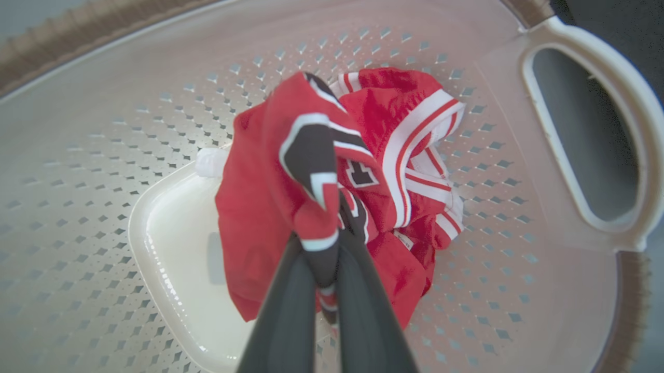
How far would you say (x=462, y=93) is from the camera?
0.15 m

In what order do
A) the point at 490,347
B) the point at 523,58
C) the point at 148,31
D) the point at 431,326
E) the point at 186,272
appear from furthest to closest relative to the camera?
the point at 186,272, the point at 431,326, the point at 490,347, the point at 523,58, the point at 148,31

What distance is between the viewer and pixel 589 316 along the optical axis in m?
0.12

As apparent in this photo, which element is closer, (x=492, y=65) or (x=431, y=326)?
(x=492, y=65)

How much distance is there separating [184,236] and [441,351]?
0.22 meters

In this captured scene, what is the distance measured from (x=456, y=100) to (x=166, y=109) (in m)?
0.16

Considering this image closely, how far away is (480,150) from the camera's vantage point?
0.16 meters

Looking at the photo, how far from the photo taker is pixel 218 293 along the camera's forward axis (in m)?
0.22

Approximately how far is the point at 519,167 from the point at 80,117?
0.22 metres

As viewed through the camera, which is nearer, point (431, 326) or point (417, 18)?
point (417, 18)

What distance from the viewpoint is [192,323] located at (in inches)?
8.34

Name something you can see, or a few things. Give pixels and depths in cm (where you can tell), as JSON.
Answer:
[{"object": "basket", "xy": [467, 311], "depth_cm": 17.2}, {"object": "numbered jersey", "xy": [259, 197]}]

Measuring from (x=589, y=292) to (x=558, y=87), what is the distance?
105 mm

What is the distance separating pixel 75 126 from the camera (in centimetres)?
10.6

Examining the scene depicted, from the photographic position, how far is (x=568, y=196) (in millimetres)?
128

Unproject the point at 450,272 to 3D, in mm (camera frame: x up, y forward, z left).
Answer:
(-74, 200, -94)

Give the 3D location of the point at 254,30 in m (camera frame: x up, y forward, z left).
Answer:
(0.070, 0.116, 0.037)

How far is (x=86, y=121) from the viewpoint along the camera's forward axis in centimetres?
10.7
